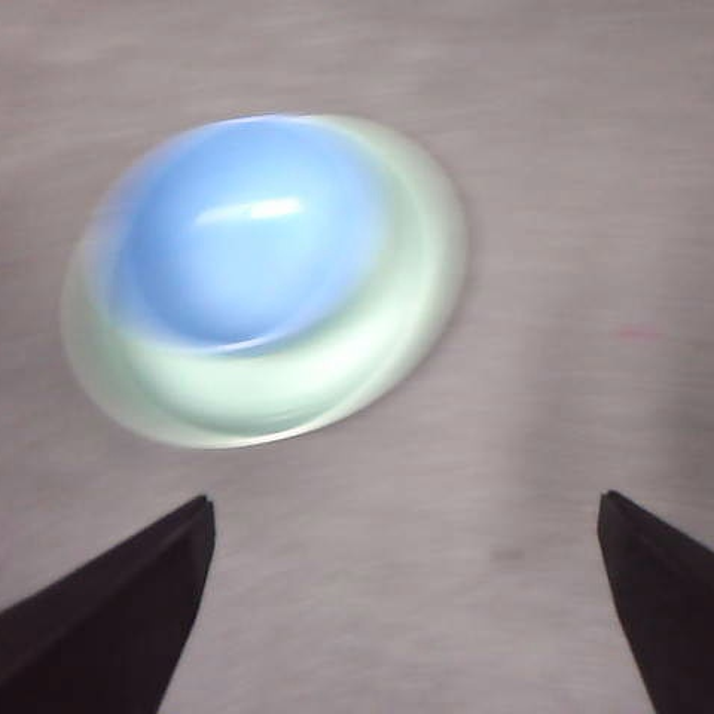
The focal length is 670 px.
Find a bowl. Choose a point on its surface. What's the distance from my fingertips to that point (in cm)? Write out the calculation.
Where the fingertips would meet: pixel (411, 516), depth ≈ 12.3 cm
Bowl: pixel (253, 246), depth ≈ 39.8 cm
Forward = object depth − fingertip depth = 39.8 − 12.3 = 27.5 cm
Right of the fingertips ≈ -9.1 cm
Down from the fingertips ≈ -9.4 cm
Straight-line distance = √(forward² + right² + down²) = √(27.5² + (-9.1)² + (-9.4)²) = 30.5 cm
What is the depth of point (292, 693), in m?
0.30
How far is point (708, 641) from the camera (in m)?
0.09
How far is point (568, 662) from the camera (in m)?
0.30
